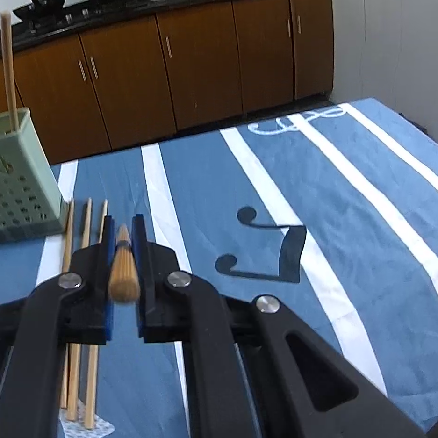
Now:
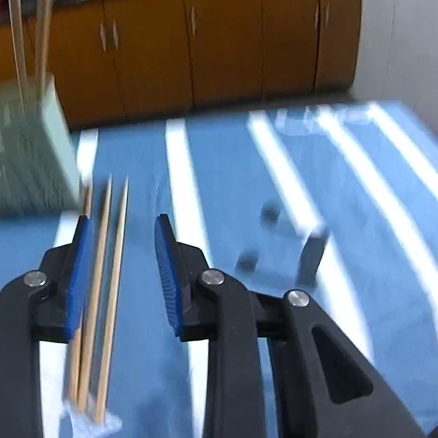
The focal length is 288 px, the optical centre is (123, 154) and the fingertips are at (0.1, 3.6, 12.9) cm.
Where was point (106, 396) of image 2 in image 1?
[95, 402]
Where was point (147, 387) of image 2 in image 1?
[136, 389]
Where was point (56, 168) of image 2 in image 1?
[38, 190]
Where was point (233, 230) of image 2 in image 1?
[208, 234]
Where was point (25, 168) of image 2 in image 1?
[9, 192]
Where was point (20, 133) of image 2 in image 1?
[1, 158]
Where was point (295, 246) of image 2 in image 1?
[274, 240]
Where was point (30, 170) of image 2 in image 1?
[13, 194]
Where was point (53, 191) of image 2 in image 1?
[36, 213]
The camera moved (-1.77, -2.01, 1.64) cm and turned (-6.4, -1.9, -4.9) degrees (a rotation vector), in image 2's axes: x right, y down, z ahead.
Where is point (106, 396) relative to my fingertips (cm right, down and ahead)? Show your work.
Same point in image 1: (95, 402)
Lens distortion: too large to triangulate
Depth by eye: about 16.8 cm
Right of the camera: about -1.3 cm
Down from the camera: about 19.2 cm
Offset = (right, down, depth) - fingertips = (-1.3, 19.2, 16.8) - (0.1, 3.6, 12.9) = (-1.4, 15.6, 3.9) cm
Would the fingertips close on that exact spot? no
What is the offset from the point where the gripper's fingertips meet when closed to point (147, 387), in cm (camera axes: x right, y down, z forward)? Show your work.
Same point in image 1: (136, 389)
Lens distortion: too large to triangulate
Depth by eye: about 17.1 cm
Right of the camera: about 1.9 cm
Down from the camera: about 18.4 cm
Offset = (right, down, depth) - fingertips = (1.9, 18.4, 17.1) - (0.1, 3.6, 12.9) = (1.8, 14.8, 4.2) cm
Would the fingertips close on that exact spot? no
